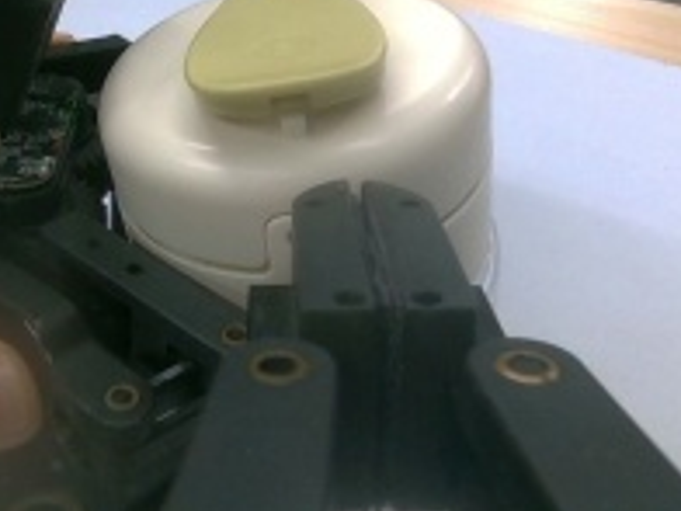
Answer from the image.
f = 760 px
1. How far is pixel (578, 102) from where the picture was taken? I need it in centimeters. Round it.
33 centimeters.
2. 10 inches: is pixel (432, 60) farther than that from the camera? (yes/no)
No.
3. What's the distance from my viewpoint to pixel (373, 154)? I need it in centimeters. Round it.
11 centimeters.
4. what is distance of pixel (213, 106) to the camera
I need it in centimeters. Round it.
11 centimeters.
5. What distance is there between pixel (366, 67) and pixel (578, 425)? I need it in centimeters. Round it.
6 centimeters.
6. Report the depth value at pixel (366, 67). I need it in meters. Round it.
0.10 meters.
